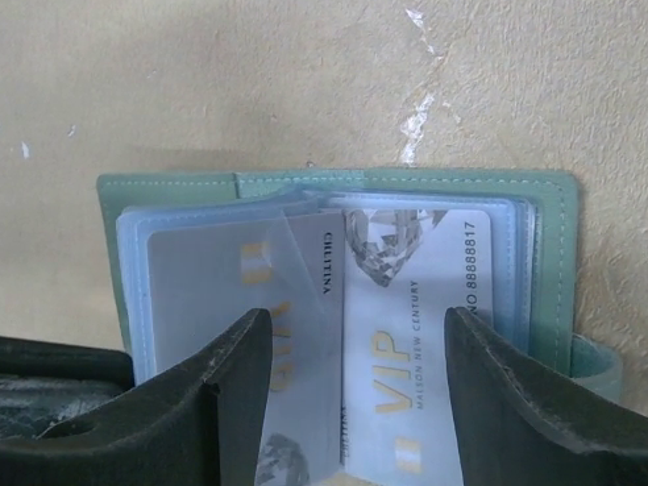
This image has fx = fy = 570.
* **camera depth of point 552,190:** 5.4in.
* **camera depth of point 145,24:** 7.9in.
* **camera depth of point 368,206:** 6.2in.
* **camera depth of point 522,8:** 5.2in.
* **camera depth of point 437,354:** 6.1in.
